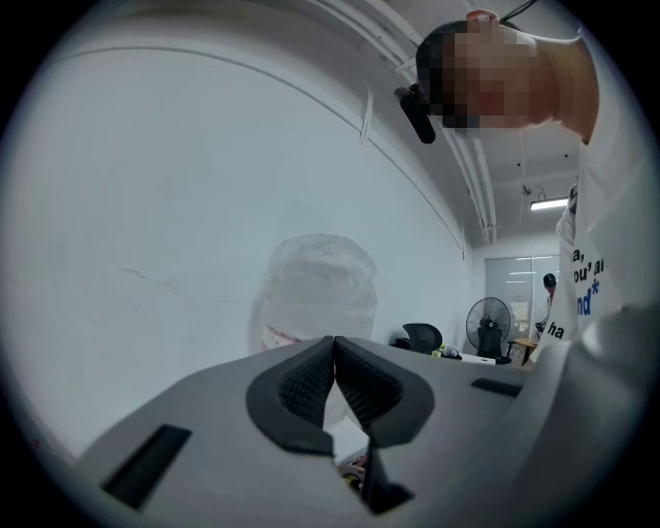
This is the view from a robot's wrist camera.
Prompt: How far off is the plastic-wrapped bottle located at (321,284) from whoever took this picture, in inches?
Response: 10.3 in

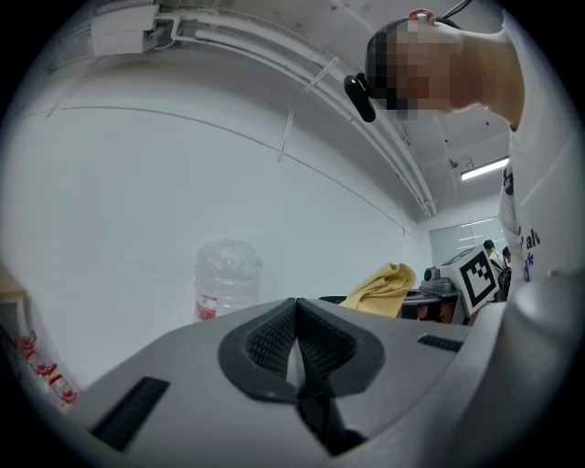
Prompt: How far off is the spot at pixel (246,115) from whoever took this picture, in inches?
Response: 32.3 in

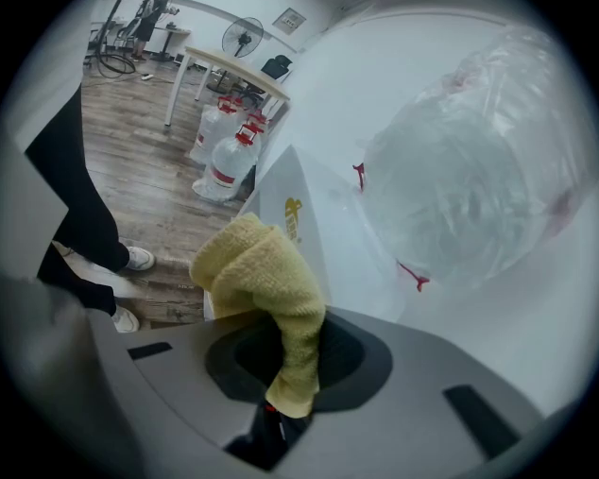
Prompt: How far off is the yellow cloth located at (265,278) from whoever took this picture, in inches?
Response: 3.0 in

